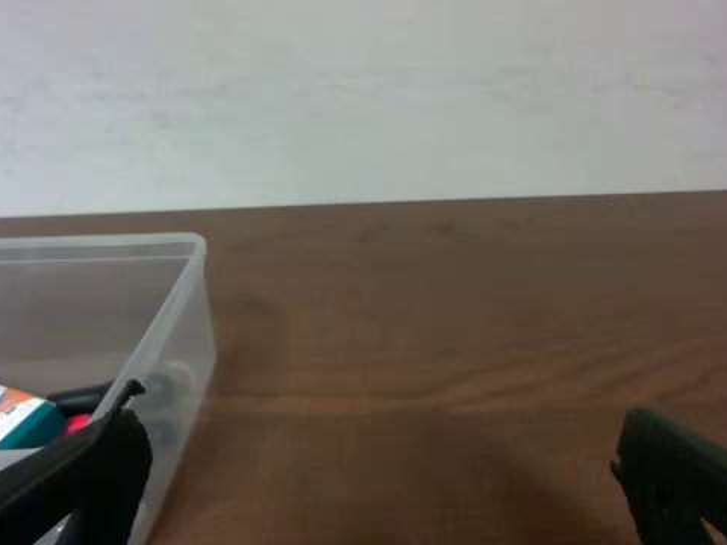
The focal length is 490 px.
How far ahead of the fingertips, along the approach axis, is the box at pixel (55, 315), in centimeters? Number only.
23.9
Would you say the box is left or right of the gripper?
left
